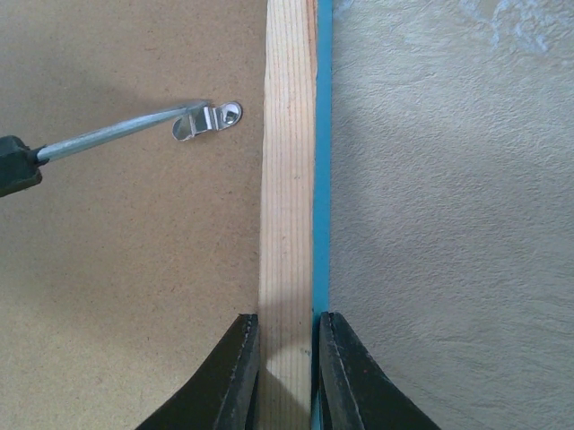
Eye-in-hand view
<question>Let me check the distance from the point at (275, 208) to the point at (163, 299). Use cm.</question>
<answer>I'd say 5.4 cm.</answer>
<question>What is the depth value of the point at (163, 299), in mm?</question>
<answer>It's roughly 116 mm from the lens.</answer>
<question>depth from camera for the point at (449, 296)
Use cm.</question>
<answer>Somewhere near 9.3 cm.</answer>
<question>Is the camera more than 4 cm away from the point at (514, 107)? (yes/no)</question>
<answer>Yes.</answer>
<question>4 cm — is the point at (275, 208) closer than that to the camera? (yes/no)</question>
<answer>No.</answer>
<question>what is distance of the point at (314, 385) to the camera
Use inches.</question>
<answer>It's 3.3 in away.</answer>
